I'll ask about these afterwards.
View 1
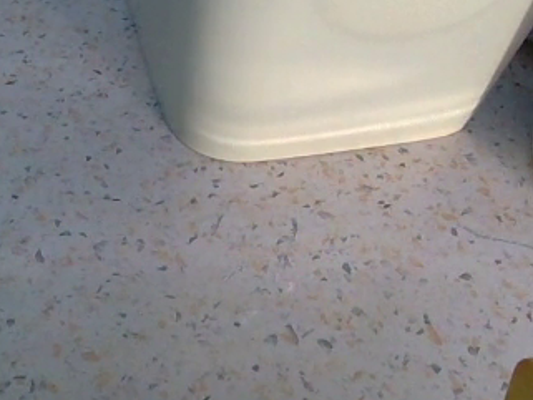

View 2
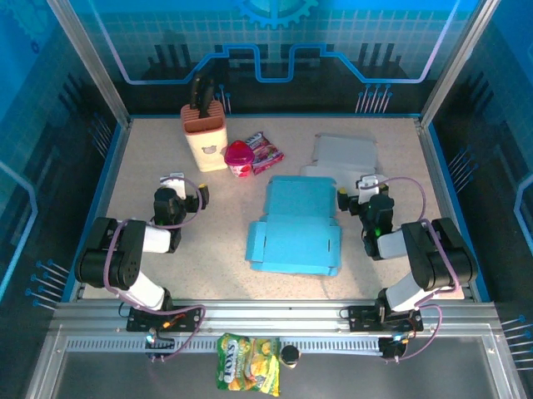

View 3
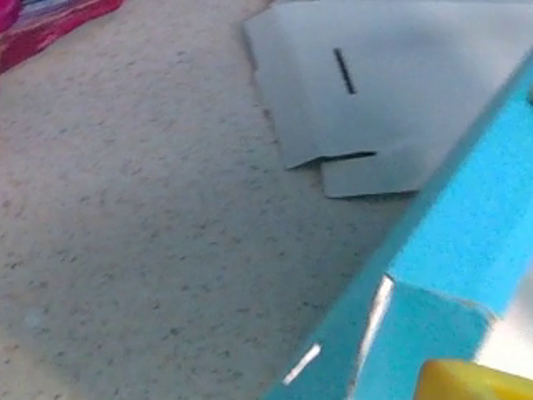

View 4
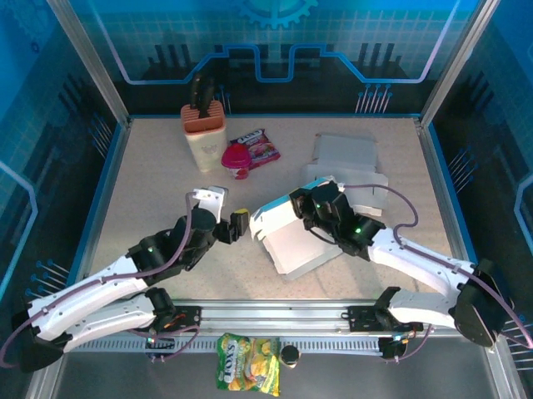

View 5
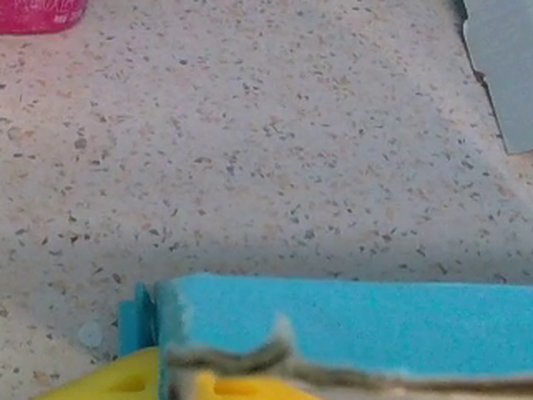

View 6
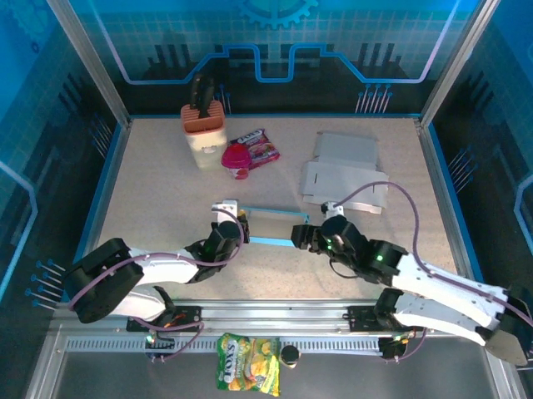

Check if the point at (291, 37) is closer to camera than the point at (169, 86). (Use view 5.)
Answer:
No.
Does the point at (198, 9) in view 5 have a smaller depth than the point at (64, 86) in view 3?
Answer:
Yes.
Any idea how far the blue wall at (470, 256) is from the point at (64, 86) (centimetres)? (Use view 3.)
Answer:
31.6
